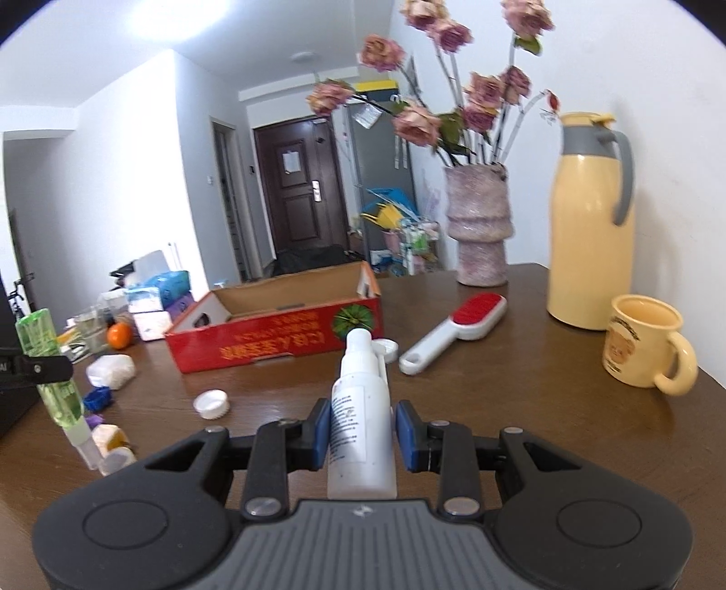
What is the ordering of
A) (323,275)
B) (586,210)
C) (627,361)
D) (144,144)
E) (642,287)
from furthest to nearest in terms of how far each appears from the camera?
(144,144) → (323,275) → (642,287) → (586,210) → (627,361)

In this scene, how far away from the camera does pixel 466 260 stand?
0.645 meters

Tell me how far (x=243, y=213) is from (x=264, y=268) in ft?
2.868

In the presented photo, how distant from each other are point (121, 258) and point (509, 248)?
3341 millimetres

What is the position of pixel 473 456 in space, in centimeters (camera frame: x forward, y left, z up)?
(7.6, -2.7, -3.2)

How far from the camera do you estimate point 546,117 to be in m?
0.421

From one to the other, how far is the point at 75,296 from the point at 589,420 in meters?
4.392

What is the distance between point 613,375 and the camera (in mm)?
311

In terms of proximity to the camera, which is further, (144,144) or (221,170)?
(221,170)

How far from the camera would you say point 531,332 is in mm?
444

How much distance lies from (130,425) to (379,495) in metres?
0.420

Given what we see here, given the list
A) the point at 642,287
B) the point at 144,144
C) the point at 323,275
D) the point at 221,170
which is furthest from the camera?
the point at 221,170

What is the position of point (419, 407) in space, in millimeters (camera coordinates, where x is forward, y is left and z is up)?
(340, -56, -82)

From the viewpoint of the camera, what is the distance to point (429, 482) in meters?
0.244

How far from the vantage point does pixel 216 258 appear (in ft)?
10.185

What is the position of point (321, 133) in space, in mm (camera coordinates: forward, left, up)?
(4228, 615, 2769)

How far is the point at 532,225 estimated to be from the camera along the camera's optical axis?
0.886 metres

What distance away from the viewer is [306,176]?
176.40 inches

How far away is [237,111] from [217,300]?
4.440 m

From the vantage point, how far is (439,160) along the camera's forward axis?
188.0cm

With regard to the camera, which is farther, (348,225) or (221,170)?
(348,225)

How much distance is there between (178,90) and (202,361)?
3.154 meters

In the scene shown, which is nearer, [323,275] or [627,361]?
[627,361]
